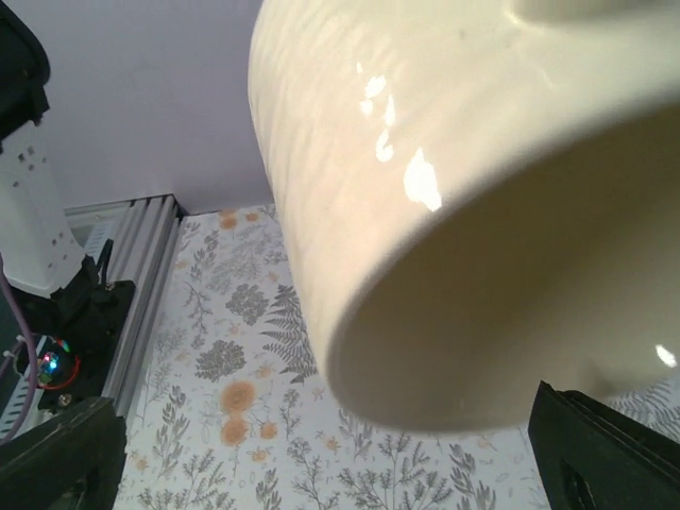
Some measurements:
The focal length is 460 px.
Q: what depth is the spot at pixel (184, 315) at
Roughly is fine. Reply in plain English.
A: The distance between the lens and the spot at pixel (184, 315) is 61 centimeters.
Q: Let me know the depth of the spot at pixel (199, 23). Roughly is fine. Reply in plain English.
A: The range from the camera to the spot at pixel (199, 23) is 61 centimeters.
Q: Tell me the distance from the camera to the spot at pixel (90, 261). Roughly is fine. Reply in plain English.
A: The distance between the lens and the spot at pixel (90, 261) is 51 centimeters.
Q: How far into the scene is the spot at pixel (72, 107), counting from the camera? Roughly is fine. Reply in plain English.
A: The depth of the spot at pixel (72, 107) is 69 centimeters.
Q: please estimate depth for the spot at pixel (197, 469)
Roughly is fine. Reply in plain English.
A: The estimated depth of the spot at pixel (197, 469) from the camera is 46 centimeters.
Q: Find the depth of the spot at pixel (47, 268). Roughly is fine. Reply in plain English.
A: Along the camera's viewing axis, the spot at pixel (47, 268) is 45 centimeters out.
Q: How far is the spot at pixel (90, 261) to the spot at pixel (47, 268)? Roughly is fine. Reply in plain English.
A: distance from the spot at pixel (90, 261) to the spot at pixel (47, 268) is roughly 7 centimeters
Q: Estimate depth: the spot at pixel (101, 167). Roughly is fine. Reply in plain English.
A: The distance between the lens and the spot at pixel (101, 167) is 77 centimeters.
